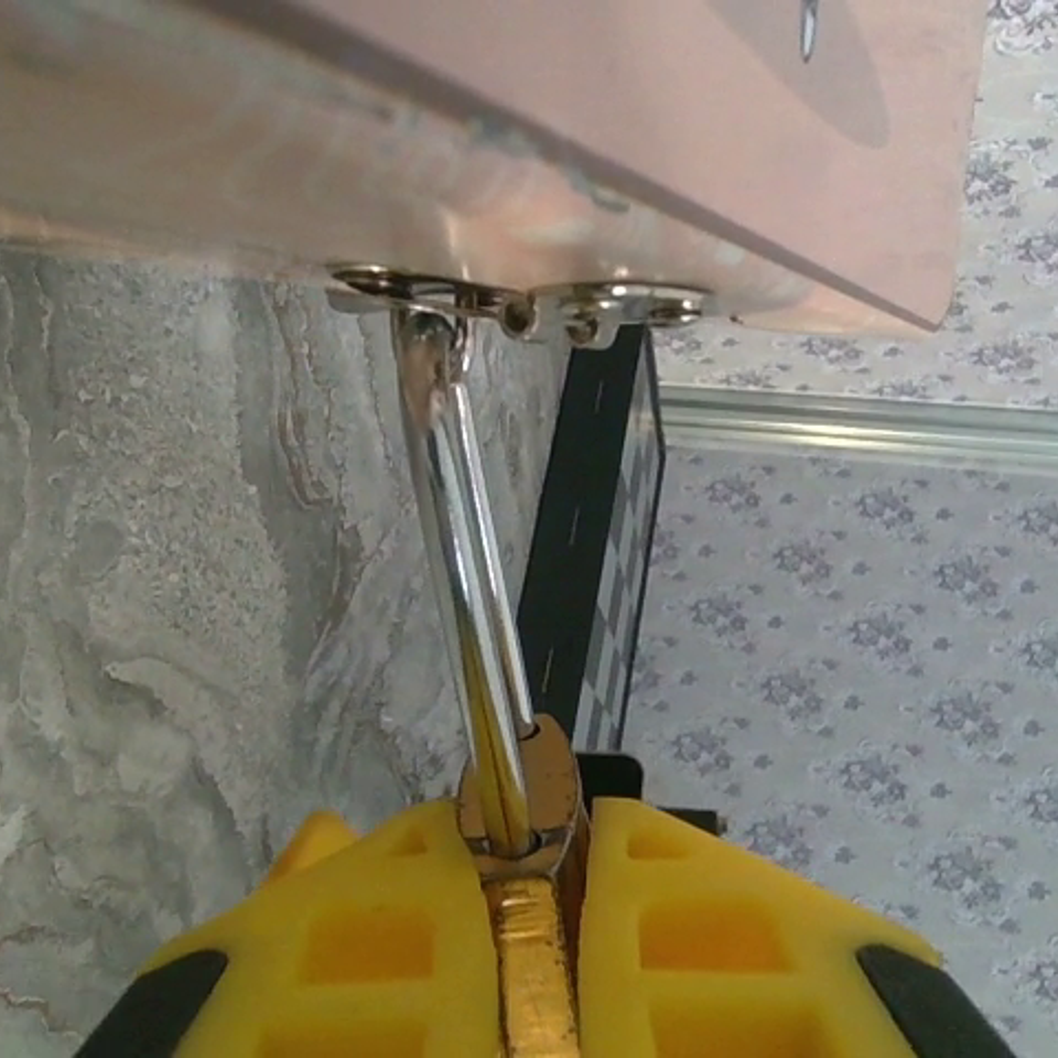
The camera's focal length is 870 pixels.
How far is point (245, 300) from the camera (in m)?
0.197
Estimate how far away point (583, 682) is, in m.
0.434
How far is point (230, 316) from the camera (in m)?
0.192
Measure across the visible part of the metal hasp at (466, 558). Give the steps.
Actual size ≈ 4.8 cm
Edges: (424, 311), (517, 856)
Size in pixels = √((517 − 424)² + (856 − 311)²) = 553 px
